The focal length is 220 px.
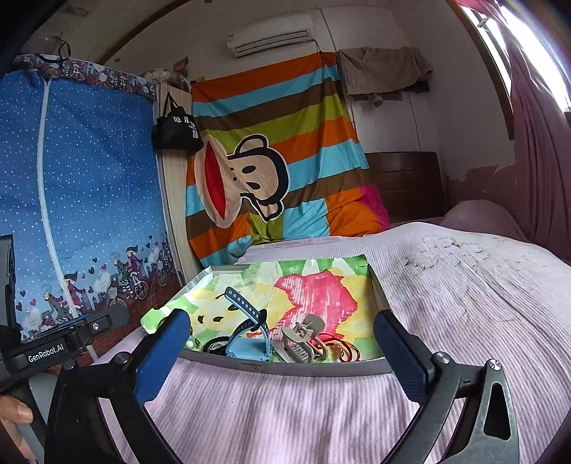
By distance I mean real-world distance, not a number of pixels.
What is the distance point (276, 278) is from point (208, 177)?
3.961 ft

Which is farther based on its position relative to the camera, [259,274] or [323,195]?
[323,195]

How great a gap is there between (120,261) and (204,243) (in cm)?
64.6

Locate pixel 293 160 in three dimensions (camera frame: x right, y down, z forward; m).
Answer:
(0.082, -0.627, 1.462)

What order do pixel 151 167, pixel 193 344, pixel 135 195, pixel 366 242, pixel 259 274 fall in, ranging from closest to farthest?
1. pixel 193 344
2. pixel 259 274
3. pixel 366 242
4. pixel 135 195
5. pixel 151 167

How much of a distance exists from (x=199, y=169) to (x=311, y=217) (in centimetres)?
84.2

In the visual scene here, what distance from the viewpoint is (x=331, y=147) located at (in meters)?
1.375

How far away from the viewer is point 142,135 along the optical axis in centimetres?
92.3

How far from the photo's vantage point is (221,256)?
135.9cm

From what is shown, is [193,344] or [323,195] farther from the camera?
[323,195]

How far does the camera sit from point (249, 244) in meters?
1.313

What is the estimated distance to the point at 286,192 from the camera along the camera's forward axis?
1447 mm

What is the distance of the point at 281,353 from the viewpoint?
0.838 ft

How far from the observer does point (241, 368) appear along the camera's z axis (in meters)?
0.232

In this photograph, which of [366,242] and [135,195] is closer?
[366,242]

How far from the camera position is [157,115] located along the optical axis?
1046 mm

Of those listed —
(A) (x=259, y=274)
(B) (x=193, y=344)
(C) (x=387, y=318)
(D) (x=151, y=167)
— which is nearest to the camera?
(C) (x=387, y=318)

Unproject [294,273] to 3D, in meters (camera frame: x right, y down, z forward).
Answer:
(0.026, 0.049, 0.432)

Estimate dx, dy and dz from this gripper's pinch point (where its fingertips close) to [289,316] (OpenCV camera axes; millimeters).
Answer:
(11, 69, 205)

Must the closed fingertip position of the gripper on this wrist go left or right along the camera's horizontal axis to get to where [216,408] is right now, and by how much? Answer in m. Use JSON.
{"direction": "left", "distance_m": 0.071}

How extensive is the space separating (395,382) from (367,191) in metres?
1.374

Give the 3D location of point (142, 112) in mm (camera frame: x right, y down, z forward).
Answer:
(-812, -795, 902)

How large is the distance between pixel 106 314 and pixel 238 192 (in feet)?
4.384

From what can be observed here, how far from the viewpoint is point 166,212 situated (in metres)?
1.210

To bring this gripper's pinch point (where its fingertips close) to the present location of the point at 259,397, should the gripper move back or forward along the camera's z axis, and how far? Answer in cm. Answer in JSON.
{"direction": "forward", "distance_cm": 6.5}

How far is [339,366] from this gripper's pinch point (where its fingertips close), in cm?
12.6

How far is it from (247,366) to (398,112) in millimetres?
1895
